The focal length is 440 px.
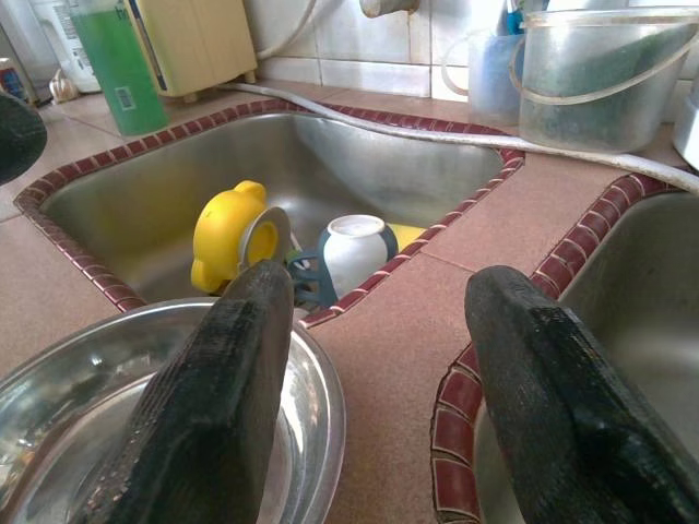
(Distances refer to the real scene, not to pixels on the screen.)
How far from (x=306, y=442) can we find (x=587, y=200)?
0.771 feet

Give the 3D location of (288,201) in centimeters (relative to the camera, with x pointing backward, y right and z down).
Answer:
(-63.8, -8.7, -8.0)

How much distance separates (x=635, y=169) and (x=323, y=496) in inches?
11.83

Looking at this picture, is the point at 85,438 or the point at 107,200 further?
the point at 107,200

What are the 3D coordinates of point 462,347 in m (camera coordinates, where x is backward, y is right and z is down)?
(-0.194, 0.050, 0.040)

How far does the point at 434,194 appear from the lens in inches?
18.43

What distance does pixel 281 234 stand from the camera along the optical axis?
52.1 cm

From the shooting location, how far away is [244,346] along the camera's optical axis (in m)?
0.067

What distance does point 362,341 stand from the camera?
0.205 metres

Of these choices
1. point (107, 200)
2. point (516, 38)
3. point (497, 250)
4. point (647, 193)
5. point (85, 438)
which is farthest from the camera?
point (107, 200)

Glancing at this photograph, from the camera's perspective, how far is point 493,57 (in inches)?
15.05

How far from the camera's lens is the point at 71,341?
0.611 ft

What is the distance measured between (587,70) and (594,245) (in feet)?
0.412

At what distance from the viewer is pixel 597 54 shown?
287mm

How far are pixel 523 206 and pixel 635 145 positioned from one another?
9.9 centimetres

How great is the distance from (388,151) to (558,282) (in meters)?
0.295

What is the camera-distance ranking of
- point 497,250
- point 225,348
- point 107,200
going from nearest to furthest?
1. point 225,348
2. point 497,250
3. point 107,200

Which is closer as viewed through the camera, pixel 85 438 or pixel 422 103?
pixel 85 438

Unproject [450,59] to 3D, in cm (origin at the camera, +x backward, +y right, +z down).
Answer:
(-48.2, 11.2, -21.7)

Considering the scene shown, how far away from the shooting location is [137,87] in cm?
52.1

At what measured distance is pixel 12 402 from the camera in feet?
0.576

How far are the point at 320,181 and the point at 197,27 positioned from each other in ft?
0.868

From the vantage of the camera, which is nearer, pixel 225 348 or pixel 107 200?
pixel 225 348
